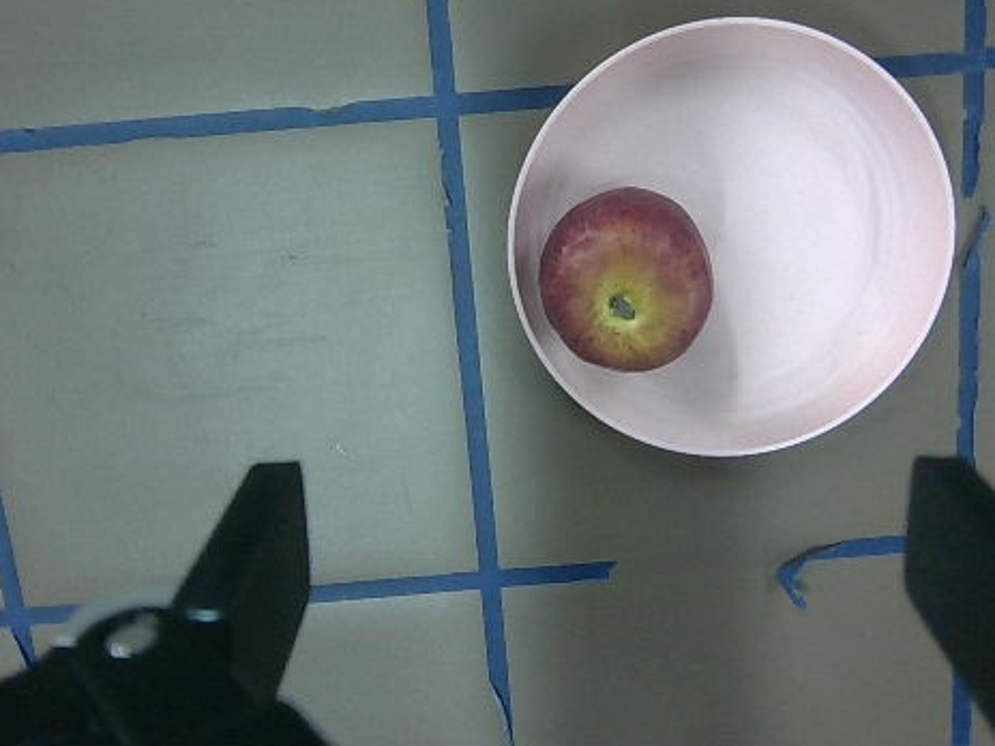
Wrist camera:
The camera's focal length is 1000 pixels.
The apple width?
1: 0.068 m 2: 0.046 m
1
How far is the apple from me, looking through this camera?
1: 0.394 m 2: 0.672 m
1
